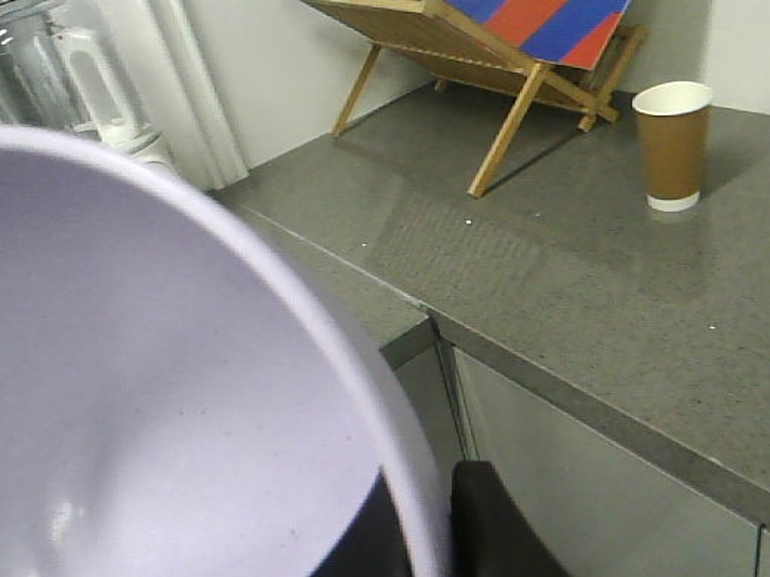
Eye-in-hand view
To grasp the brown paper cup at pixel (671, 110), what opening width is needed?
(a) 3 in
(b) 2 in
(a) 3 in
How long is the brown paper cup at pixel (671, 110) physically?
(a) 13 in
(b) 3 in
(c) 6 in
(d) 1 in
(c) 6 in
